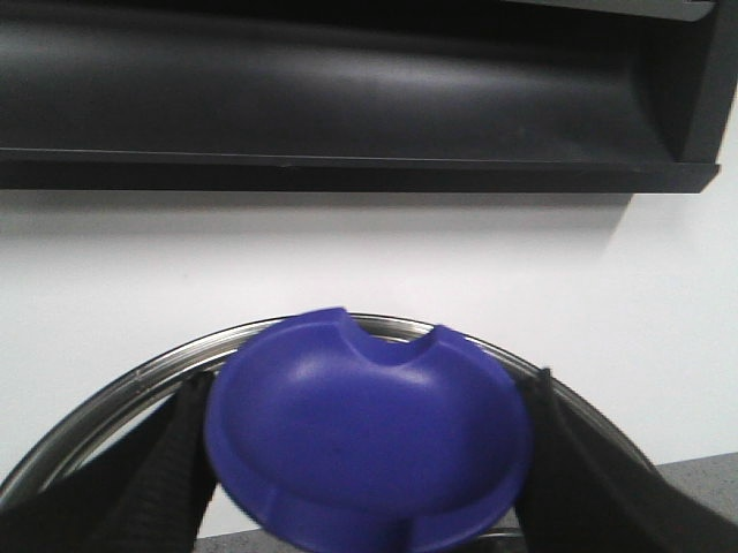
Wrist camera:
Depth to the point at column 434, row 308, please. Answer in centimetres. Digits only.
46.3
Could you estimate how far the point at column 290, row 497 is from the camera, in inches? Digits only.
3.5
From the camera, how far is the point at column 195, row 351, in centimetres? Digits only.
16.6
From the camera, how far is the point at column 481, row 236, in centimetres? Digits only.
45.8
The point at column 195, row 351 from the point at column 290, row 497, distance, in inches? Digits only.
3.4
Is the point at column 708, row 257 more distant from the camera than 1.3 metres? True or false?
false
